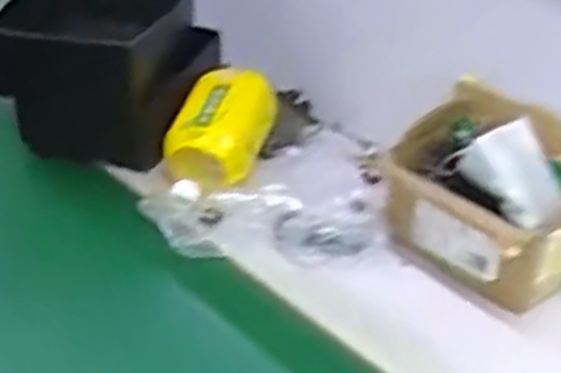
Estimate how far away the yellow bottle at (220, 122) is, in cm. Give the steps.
Endpoints: (258, 71), (202, 189)
Actual size ≈ 15.4 cm
Size in pixels = √((258 - 202)² + (189 - 71)²) = 131 px
Focal length ≈ 940 px
Depth = focal length · actual size / size in pixels = 940 · 15.4 / 131 = 110.5 cm
